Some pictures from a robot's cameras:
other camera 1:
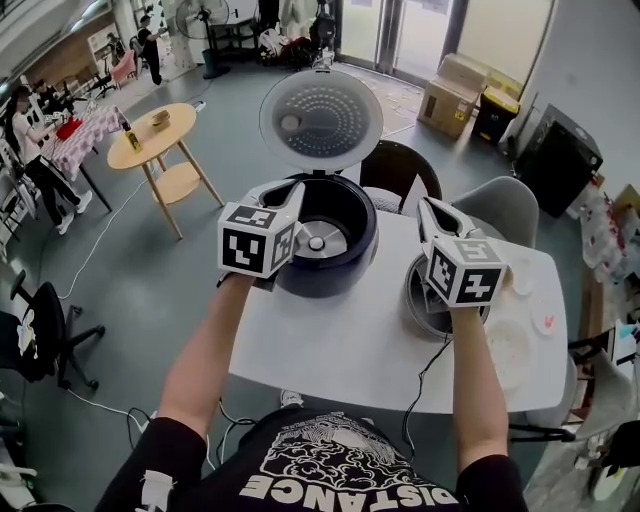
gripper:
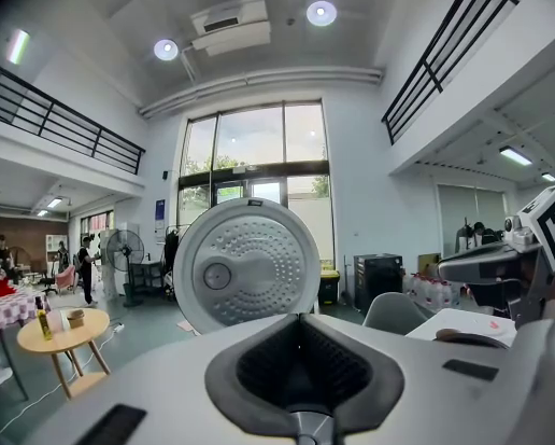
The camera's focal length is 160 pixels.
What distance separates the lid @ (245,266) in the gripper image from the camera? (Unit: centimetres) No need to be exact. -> 29 cm
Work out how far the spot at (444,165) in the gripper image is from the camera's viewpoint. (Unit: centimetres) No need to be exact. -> 272 cm
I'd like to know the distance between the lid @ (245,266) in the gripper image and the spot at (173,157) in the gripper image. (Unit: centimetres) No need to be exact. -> 478 cm
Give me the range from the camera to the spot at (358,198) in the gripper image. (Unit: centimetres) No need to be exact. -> 307 cm
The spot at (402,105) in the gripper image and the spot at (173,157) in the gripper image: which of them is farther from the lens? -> the spot at (173,157) in the gripper image
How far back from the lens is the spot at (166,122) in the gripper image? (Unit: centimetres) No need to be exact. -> 409 cm
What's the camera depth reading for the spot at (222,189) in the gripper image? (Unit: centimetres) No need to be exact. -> 386 cm
